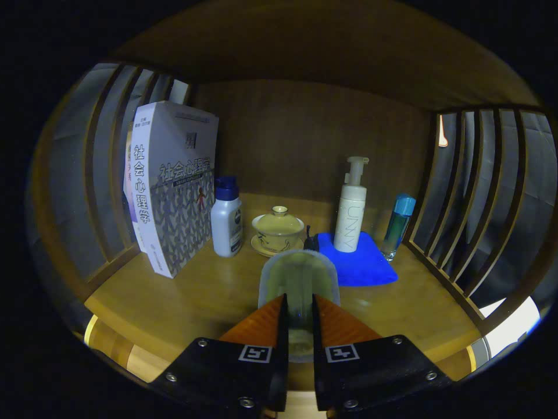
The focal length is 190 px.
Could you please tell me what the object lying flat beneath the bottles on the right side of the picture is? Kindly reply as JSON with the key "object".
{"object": "blue cloth"}
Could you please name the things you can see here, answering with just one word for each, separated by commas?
book, bottles, bowl, cloth, shelf, gripper
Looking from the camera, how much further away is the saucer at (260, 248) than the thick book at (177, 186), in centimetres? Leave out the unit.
6.9
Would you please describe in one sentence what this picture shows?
A gripper with orange and black fingers reaches into a wooden shelf with slatted sides, where a thick book, several bottles, a lidded bowl and a blue cloth are arranged.
